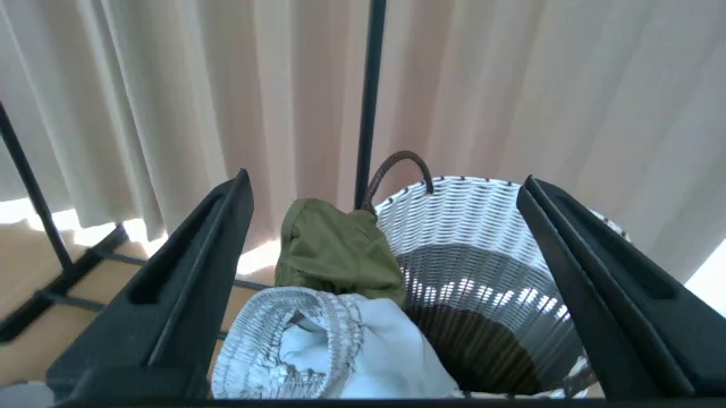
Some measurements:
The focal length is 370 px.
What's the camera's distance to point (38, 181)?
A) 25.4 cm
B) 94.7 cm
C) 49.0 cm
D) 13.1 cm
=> B
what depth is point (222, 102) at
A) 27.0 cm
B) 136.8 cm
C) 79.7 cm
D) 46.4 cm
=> C
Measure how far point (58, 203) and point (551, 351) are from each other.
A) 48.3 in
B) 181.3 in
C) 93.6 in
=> A
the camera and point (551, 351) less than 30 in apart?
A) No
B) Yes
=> B
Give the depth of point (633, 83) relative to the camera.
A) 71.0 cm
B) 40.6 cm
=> A
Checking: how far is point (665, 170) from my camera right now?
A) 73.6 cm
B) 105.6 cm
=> A
